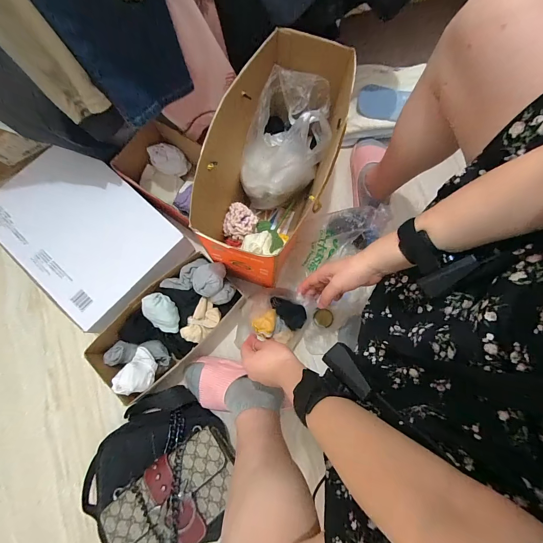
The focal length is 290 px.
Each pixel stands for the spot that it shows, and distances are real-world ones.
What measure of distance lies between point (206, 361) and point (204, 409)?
0.093 m

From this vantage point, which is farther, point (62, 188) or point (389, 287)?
point (62, 188)

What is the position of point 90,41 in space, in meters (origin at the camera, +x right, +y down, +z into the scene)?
(-0.255, -0.324, 0.414)

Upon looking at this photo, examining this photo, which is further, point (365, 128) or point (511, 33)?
point (365, 128)

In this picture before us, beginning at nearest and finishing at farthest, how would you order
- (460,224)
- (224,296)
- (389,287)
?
(460,224) < (389,287) < (224,296)

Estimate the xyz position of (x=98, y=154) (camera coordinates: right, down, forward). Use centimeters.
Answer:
(-35.2, -23.9, 60.1)

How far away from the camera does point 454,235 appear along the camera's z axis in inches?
12.97

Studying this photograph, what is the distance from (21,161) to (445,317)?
947mm

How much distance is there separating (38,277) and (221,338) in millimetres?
378

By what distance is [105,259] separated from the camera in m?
0.610

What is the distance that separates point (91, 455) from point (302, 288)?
53.6cm

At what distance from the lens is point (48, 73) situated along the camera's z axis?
0.426 metres

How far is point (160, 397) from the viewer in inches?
21.89

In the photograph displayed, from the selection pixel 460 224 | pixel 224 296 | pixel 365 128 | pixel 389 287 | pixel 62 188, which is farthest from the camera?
pixel 365 128

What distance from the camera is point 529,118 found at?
296 mm

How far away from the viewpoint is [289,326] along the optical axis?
58.8 cm

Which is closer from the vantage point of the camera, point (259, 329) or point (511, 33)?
point (511, 33)

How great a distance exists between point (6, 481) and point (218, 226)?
66.2 centimetres

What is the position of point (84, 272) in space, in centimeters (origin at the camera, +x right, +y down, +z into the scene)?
(-37.7, 0.2, 59.4)

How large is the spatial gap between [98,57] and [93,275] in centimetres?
37.7

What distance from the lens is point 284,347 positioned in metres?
0.415

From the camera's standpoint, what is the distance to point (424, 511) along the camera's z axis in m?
0.209

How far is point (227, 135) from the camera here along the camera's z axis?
61.2cm
